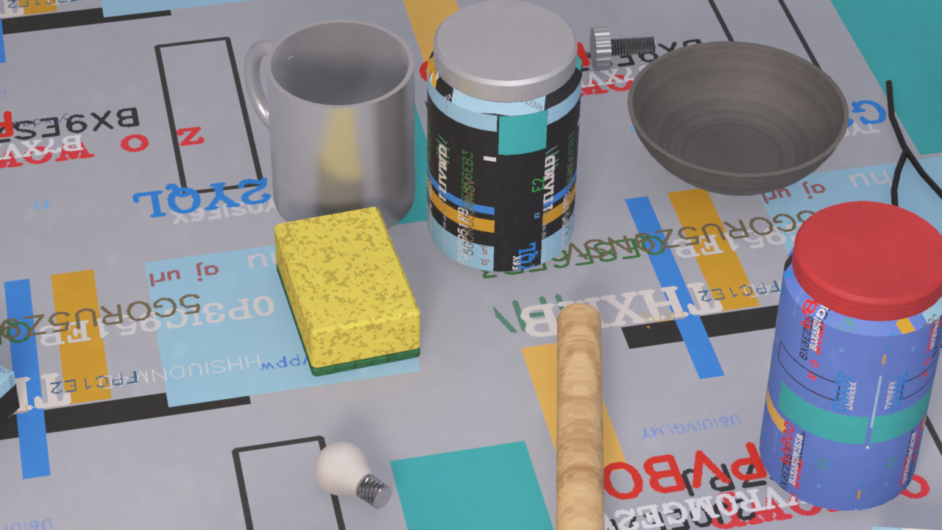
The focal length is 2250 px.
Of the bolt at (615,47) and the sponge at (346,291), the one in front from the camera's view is the sponge.
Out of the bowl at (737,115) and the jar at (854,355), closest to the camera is the jar.
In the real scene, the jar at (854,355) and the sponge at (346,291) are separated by 1 ft, point to point.
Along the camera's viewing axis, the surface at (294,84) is 4 ft out.
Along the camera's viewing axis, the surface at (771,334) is 4 ft out.
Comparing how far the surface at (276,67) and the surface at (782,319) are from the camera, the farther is the surface at (276,67).
